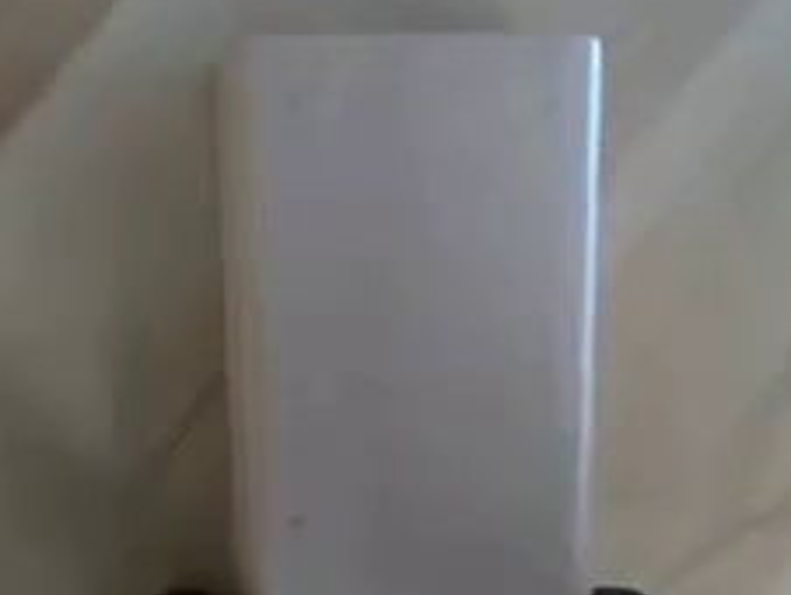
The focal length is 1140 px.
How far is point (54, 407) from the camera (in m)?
0.092
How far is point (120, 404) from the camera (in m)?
0.093
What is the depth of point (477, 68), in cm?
8.5
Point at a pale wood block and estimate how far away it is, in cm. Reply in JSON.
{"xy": [407, 141], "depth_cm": 8.6}
